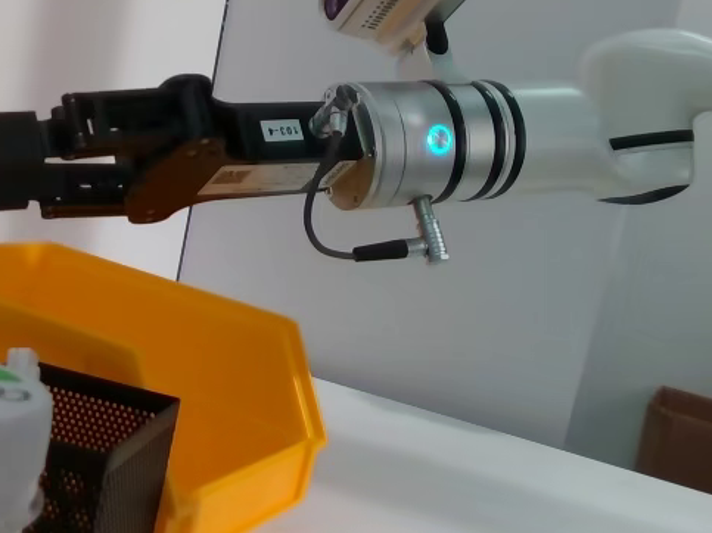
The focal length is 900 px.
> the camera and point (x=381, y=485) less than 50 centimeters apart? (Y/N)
N.
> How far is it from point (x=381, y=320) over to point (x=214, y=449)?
distance from point (x=381, y=320) to point (x=214, y=449) is roughly 36.5 centimeters
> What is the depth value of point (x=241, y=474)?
Point (x=241, y=474) sits 41.9 centimeters from the camera.
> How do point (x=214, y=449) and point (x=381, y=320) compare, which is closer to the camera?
Looking at point (x=214, y=449) and point (x=381, y=320), the camera sits closer to point (x=214, y=449).
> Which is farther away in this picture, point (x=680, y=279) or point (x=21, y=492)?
Of the pair point (x=680, y=279) and point (x=21, y=492), the one farther out is point (x=680, y=279).
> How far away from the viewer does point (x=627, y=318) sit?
The range from the camera to point (x=627, y=318) is 266.9 centimeters.
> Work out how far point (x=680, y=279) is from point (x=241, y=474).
Between point (x=680, y=279) and point (x=241, y=474), the distance is 242.1 centimeters.
